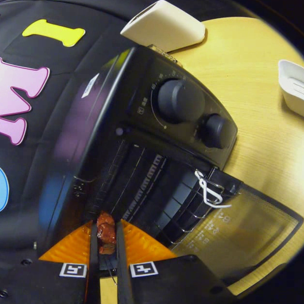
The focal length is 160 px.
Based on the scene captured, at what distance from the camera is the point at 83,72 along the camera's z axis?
0.528m

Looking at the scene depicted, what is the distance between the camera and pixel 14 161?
1.460 ft

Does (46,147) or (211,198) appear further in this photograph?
(46,147)

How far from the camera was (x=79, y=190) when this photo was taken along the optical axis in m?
0.099

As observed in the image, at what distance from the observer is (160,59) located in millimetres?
95

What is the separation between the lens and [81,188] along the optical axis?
3.92 inches

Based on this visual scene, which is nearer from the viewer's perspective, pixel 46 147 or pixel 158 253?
pixel 158 253

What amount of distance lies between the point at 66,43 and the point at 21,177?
70.6 cm

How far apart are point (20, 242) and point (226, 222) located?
898mm

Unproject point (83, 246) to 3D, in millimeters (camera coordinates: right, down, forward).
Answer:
(-41, 73, 81)

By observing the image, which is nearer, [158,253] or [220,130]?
[158,253]

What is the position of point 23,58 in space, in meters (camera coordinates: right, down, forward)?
(-0.470, -0.466, 0.374)

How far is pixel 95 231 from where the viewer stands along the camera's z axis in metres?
0.103

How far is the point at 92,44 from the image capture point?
0.516m

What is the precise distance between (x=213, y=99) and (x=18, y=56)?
73.4 centimetres

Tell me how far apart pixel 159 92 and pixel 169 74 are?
0.020 meters

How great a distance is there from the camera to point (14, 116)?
418 millimetres
